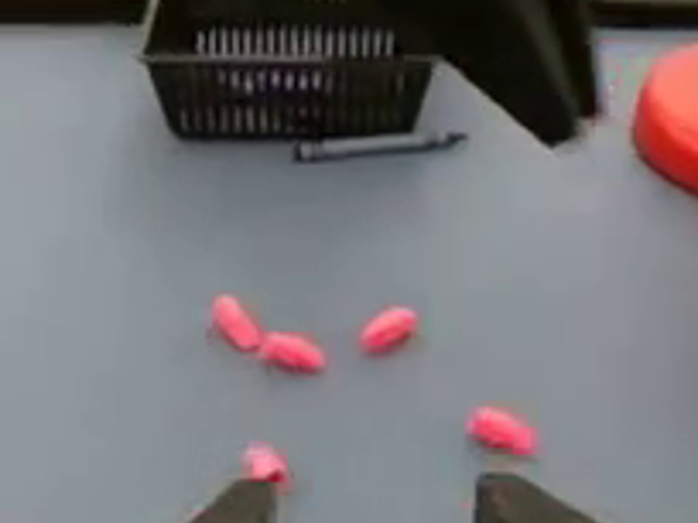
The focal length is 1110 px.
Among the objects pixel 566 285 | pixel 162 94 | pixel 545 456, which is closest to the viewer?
pixel 545 456

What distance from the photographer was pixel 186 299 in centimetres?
48.8

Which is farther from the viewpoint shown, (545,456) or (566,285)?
(566,285)

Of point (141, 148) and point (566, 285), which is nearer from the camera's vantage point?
point (566, 285)

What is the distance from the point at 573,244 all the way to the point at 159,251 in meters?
0.19

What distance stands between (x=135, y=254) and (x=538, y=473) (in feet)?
0.71

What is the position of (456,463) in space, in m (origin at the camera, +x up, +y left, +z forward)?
(-0.075, -0.039, 0.413)

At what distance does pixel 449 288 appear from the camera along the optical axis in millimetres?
500

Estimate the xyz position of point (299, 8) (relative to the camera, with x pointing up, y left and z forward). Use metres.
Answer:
(0.134, 0.028, 0.607)

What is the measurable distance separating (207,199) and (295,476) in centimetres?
19.1

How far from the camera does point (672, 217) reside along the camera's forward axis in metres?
0.55

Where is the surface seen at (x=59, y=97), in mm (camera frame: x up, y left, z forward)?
(94, 168, 643)

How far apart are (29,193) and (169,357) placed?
152mm

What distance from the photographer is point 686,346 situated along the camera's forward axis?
1.546 feet

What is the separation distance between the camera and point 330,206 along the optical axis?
0.55m

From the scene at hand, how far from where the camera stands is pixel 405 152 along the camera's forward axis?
59.7cm

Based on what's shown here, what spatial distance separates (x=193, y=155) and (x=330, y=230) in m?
0.10

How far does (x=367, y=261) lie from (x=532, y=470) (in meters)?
0.14

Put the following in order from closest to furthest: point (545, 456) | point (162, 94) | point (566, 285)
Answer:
point (545, 456), point (566, 285), point (162, 94)

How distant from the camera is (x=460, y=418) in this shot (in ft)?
1.42

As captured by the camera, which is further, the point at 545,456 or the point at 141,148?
the point at 141,148

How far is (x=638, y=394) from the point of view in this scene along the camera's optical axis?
447 mm

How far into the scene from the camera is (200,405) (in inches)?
17.10
